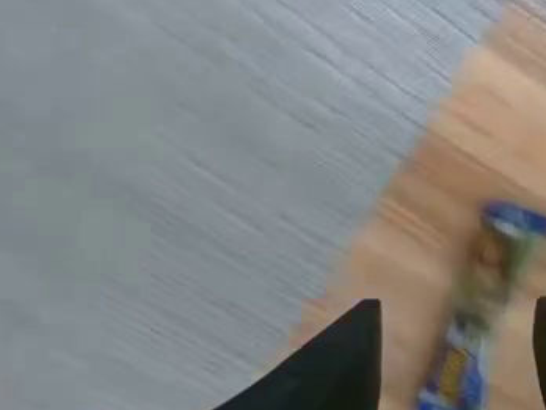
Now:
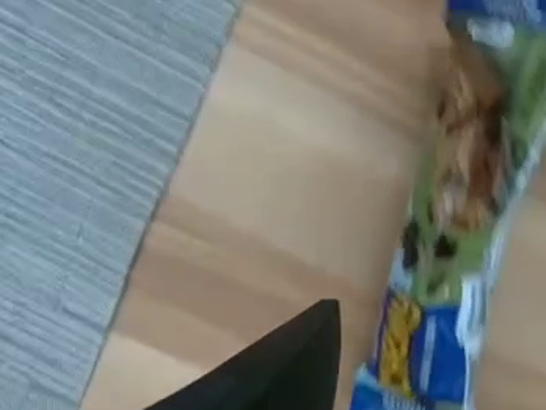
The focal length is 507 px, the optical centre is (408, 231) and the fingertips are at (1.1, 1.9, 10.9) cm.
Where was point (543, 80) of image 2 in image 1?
[525, 252]
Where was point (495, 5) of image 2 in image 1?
[507, 217]
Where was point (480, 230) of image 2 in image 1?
[496, 317]
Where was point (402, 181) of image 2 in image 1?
[453, 289]
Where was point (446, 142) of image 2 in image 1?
[484, 274]
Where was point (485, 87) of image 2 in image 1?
[503, 252]
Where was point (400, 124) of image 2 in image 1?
[453, 262]
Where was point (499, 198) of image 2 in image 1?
[504, 303]
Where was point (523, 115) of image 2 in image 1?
[516, 266]
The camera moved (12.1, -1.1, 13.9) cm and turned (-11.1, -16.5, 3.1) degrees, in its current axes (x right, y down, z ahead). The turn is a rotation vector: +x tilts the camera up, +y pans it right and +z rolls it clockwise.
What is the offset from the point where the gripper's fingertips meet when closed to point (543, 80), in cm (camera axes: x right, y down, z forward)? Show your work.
In image 1: (525, 252)
Lens distortion: small
Corrected for the turn = (525, 252) rotated by (11.1, 16.5, -3.1) degrees = (696, 137)
Disparity in x = 696 − 543 = 153 px
Pixels from centre = 696 − 408 = 288 px
Depth = (focal length × move right − pixels from centre × move ahead) ÷ disparity = (507 × 12.1 − 288 × 13.9) ÷ 153 = (6134.7 − 4003.2) ÷ 153 = 2131.5 ÷ 153 = 13.9 cm
Right of the camera = (x − centre x) × depth ÷ focal length = (543 − 408) × 13.9 ÷ 507 = 3.7 cm
Down from the camera = (y − centre y) × depth ÷ focal length = (80 − 231) × 13.9 ÷ 507 = -4.1 cm
Offset = (right, down, depth) − fingertips = (3.7, -4.1, 13.9) − (1.1, 1.9, 10.9) = (2.6, -6.0, 3.0) cm
Between the fingers? no
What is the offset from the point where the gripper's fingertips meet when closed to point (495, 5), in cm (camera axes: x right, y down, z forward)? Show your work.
In image 1: (507, 217)
Lens distortion: small
Corrected for the turn = (507, 217) rotated by (11.1, 16.5, -3.1) degrees = (674, 99)
Disparity in x = 674 − 495 = 179 px
Pixels from centre = 674 − 408 = 266 px
Depth = (focal length × move right − pixels from centre × move ahead) ÷ disparity = (507 × 12.1 − 266 × 13.9) ÷ 179 = (6134.7 − 3697.4) ÷ 179 = 2437.3 ÷ 179 = 13.6 cm
Right of the camera = (x − centre x) × depth ÷ focal length = (495 − 408) × 13.6 ÷ 507 = 2.3 cm
Down from the camera = (y − centre y) × depth ÷ focal length = (5 − 231) × 13.6 ÷ 507 = -6.1 cm
Offset = (right, down, depth) − fingertips = (2.3, -6.1, 13.6) − (1.1, 1.9, 10.9) = (1.2, -8.0, 2.7) cm
Between the fingers? no
